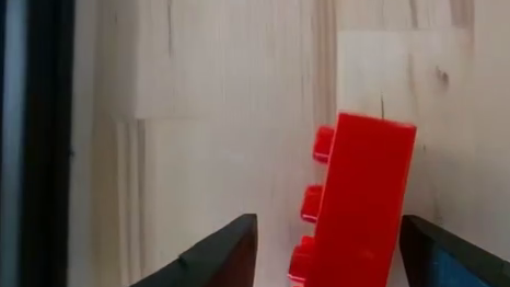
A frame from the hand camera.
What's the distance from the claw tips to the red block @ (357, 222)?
Approximately 27 millimetres
